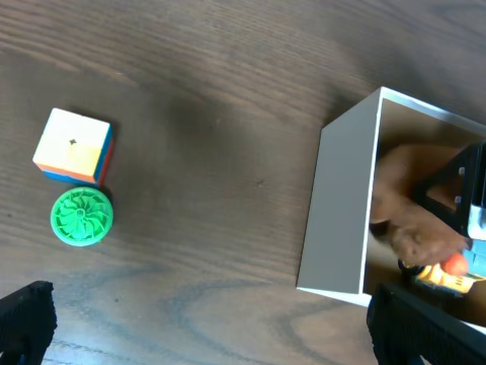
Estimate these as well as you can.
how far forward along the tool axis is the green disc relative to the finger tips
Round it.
17 centimeters

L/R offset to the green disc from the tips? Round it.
11 centimeters left

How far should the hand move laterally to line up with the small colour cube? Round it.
11 centimeters left

